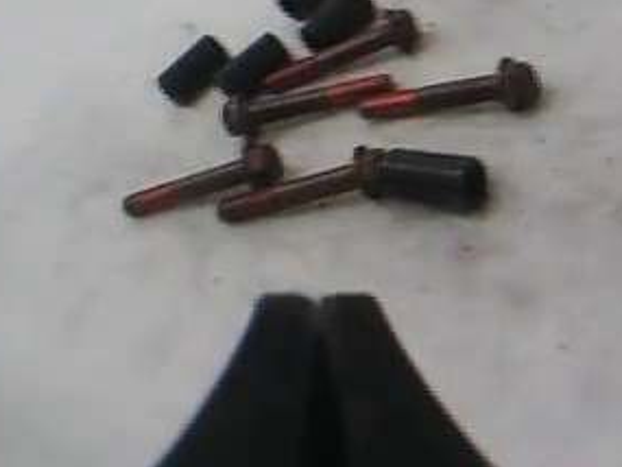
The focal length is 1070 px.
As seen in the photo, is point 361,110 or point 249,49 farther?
point 249,49

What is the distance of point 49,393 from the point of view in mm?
386

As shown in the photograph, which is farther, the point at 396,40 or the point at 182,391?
the point at 396,40

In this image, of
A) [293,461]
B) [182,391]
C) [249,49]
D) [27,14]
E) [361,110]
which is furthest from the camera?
[27,14]

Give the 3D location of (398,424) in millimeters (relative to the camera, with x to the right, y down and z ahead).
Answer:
(7, 15, 90)

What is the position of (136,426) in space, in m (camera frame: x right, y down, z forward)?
(-0.056, 0.061, 0.358)

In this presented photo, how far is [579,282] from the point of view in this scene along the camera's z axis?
0.317m

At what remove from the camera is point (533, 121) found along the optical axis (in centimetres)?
37.1

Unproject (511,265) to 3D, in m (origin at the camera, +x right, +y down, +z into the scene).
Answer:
(0.062, 0.009, 0.333)

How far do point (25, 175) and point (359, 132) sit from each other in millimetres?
173

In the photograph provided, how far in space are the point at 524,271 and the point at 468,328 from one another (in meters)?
0.025

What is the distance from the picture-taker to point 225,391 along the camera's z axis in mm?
95

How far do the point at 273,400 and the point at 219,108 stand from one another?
14.80 inches

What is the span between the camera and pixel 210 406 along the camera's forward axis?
93mm

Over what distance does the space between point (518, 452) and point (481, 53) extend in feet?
0.567

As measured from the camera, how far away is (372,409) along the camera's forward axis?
9.3cm

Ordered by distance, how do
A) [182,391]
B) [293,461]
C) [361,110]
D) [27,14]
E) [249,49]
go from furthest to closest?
[27,14], [249,49], [361,110], [182,391], [293,461]

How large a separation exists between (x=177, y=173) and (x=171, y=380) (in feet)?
0.348

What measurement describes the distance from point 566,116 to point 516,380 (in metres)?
0.104

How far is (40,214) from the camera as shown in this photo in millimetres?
465

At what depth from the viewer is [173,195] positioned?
0.425m

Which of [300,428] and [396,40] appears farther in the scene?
[396,40]

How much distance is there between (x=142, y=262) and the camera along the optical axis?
0.411 m
